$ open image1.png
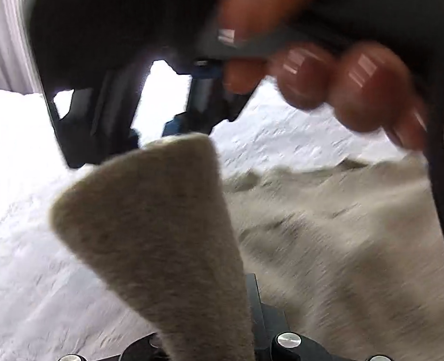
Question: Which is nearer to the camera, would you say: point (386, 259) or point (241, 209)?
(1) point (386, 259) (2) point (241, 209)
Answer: (1) point (386, 259)

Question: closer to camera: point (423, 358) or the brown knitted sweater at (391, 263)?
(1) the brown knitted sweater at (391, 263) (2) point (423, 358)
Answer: (2) point (423, 358)

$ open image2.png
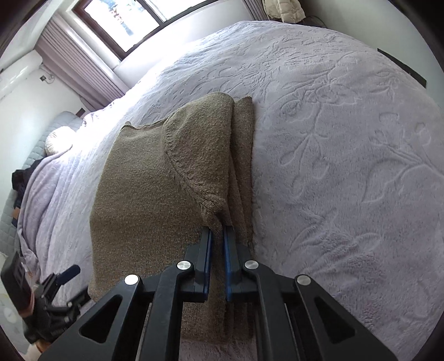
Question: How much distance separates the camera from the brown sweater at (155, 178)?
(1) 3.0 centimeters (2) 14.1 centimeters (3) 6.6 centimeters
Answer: (2) 14.1 centimeters

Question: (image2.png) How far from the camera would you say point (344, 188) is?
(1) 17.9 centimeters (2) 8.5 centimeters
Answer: (2) 8.5 centimeters

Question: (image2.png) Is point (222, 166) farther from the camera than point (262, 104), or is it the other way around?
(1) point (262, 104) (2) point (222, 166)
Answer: (1) point (262, 104)

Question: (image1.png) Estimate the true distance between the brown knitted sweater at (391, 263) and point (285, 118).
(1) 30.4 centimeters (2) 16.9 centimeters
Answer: (1) 30.4 centimeters

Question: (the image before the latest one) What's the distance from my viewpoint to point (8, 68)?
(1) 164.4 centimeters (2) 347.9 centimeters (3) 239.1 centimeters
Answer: (1) 164.4 centimeters

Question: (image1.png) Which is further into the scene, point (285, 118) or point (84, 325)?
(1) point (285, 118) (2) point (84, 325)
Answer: (1) point (285, 118)

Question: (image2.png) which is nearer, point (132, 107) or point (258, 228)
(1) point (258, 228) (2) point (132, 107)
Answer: (1) point (258, 228)

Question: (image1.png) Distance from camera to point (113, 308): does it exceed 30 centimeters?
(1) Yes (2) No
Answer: (2) No

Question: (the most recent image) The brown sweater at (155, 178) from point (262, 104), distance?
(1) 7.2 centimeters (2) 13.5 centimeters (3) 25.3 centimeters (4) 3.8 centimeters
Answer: (2) 13.5 centimeters

